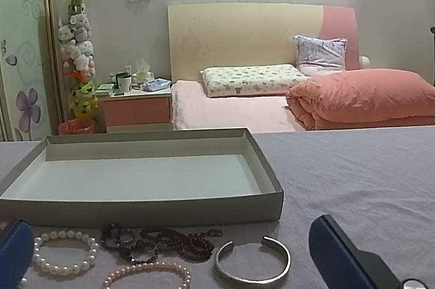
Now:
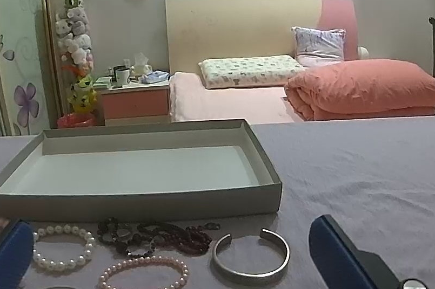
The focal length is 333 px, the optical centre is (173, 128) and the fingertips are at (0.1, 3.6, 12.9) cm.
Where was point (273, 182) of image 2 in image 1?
[274, 190]
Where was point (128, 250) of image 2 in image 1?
[131, 256]
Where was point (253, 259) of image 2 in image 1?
[254, 266]
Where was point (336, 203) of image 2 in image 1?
[336, 210]
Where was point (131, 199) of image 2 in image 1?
[133, 206]
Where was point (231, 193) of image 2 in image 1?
[233, 201]
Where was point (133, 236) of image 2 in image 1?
[136, 242]
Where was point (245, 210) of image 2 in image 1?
[247, 217]
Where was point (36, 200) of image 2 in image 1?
[40, 206]
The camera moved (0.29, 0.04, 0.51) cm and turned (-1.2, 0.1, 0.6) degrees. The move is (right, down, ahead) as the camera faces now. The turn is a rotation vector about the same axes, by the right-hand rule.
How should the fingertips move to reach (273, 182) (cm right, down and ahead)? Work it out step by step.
Same point in image 1: (274, 190)
Lens distortion: small
Without the rotation = (274, 190) rotated by (1.2, -0.1, -0.6) degrees = (274, 182)
Shift in x = 274 - 273 = 1 px, too small to triangulate
Depth by eye ≈ 34.1 cm
Right of the camera ≈ 10.6 cm
Down from the camera ≈ 5.8 cm
Offset = (right, down, depth) - fingertips = (10.6, 5.8, 34.1) - (0.1, 3.6, 12.9) = (10.5, 2.2, 21.2) cm
Between the fingers? no
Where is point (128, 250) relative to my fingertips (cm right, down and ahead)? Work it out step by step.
Same point in image 1: (131, 256)
Lens distortion: small
Without the rotation = (131, 256) rotated by (1.2, -0.1, -0.6) degrees = (132, 249)
Shift in x = 132 - 128 = 4 px, too small to triangulate
Depth by eye ≈ 28.1 cm
Right of the camera ≈ -4.0 cm
Down from the camera ≈ 11.0 cm
Offset = (right, down, depth) - fingertips = (-4.0, 11.0, 28.1) - (0.1, 3.6, 12.9) = (-4.1, 7.4, 15.2) cm
Between the fingers? no
